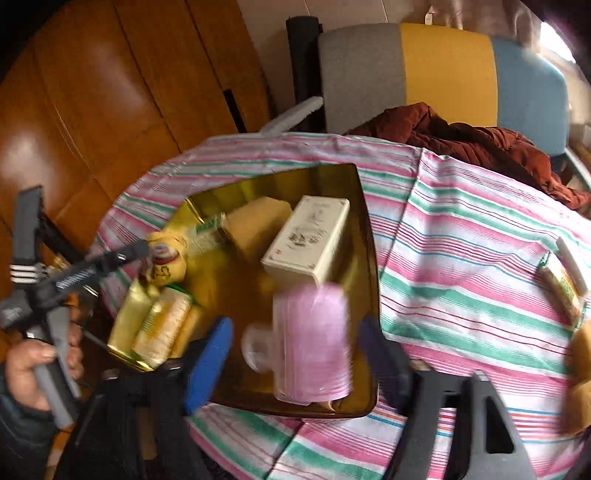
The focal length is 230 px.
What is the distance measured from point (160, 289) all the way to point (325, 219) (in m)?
0.224

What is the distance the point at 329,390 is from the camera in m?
0.097

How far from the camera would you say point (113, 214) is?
58.7 cm

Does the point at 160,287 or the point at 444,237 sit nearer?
the point at 444,237

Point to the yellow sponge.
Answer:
[259, 222]

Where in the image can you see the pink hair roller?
(312, 342)

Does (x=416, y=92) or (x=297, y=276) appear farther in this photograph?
(x=416, y=92)

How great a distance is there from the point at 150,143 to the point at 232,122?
1.604 feet

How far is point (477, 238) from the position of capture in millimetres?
210

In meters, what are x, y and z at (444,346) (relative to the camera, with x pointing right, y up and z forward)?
(0.129, -0.075, 0.155)

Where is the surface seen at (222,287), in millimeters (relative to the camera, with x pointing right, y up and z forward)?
(-87, -35, 263)

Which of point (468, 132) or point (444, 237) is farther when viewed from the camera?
point (468, 132)

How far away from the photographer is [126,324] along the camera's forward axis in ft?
0.698

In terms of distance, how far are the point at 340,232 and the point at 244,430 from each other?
202 millimetres

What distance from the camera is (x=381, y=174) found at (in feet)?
1.052

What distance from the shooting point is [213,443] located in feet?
0.488

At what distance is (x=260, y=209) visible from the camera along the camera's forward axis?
0.261 meters

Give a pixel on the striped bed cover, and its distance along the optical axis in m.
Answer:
(462, 259), 0.200 m

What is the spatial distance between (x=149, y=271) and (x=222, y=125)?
1.061 m

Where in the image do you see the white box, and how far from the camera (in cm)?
[308,236], 20.4 cm

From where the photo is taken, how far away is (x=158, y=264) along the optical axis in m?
0.240
